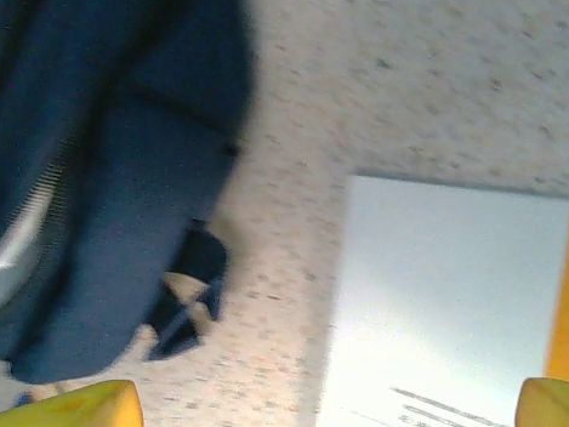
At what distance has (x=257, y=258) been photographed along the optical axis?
210 millimetres

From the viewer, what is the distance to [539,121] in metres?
0.143

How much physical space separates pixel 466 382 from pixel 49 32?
7.78 inches

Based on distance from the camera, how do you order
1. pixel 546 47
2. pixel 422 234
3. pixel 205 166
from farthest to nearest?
pixel 205 166 → pixel 422 234 → pixel 546 47

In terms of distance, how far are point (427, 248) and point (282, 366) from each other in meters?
0.083

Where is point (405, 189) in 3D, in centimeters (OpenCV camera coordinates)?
(4.4, -0.8, 16.9)

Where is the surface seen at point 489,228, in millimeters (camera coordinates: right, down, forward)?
(67, 5, 151)

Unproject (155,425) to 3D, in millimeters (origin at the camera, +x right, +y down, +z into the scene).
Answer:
(-67, 111, 250)

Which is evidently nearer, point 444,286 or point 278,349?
point 444,286

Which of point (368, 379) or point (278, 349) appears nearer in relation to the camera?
point (368, 379)

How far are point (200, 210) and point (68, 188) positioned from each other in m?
0.051

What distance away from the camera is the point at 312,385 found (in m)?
0.192

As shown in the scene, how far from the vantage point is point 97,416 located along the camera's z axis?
0.079 m

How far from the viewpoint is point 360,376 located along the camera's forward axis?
178 millimetres

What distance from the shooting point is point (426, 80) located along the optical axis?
0.540 feet

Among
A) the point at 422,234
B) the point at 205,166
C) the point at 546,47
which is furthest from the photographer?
the point at 205,166

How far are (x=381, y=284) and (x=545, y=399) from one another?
0.317ft

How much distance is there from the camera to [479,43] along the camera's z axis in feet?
0.505

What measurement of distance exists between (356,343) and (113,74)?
0.134 m

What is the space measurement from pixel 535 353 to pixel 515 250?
0.033m

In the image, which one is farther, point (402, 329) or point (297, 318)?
point (297, 318)

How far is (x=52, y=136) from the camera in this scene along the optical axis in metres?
0.175

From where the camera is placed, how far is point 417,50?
0.546 feet
